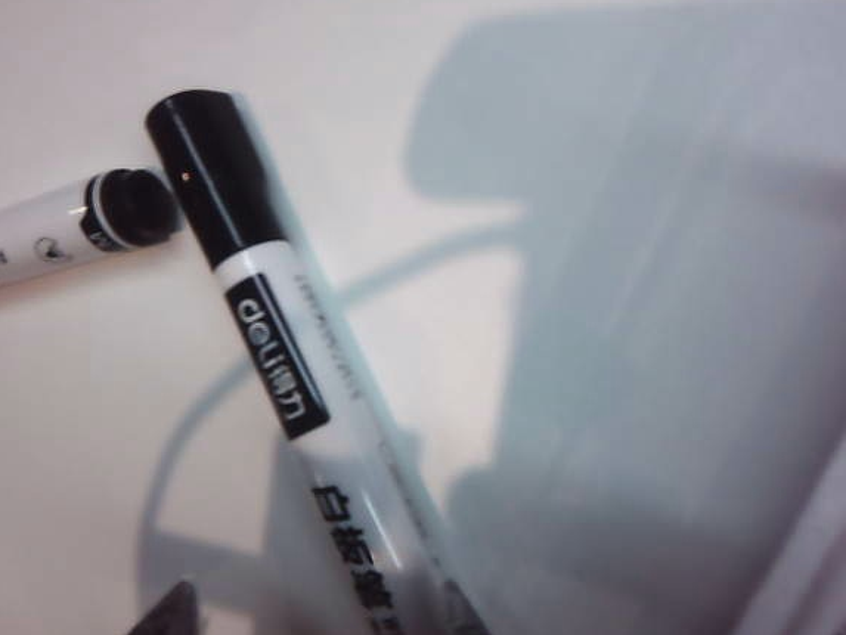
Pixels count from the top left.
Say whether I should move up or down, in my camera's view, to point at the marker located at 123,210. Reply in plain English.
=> Up, in its own frame.
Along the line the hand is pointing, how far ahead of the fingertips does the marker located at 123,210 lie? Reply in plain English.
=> Close to 5.2 cm.
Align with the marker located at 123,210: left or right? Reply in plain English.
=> Left, no doubt.
